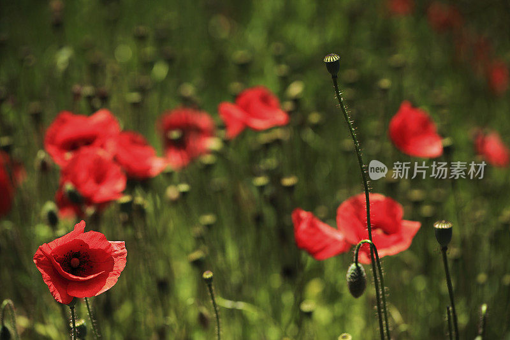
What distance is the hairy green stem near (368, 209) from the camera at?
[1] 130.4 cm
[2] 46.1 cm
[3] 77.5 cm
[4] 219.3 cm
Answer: [2]
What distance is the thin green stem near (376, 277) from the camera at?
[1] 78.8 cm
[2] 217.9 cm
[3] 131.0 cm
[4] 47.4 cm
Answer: [4]
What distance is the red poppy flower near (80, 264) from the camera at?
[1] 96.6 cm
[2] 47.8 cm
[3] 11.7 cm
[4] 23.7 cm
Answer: [2]
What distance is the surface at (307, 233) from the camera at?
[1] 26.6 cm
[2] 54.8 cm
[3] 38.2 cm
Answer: [2]
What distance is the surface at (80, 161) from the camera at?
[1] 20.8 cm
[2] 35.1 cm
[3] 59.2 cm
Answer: [3]
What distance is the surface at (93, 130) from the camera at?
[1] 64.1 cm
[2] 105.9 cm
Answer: [1]
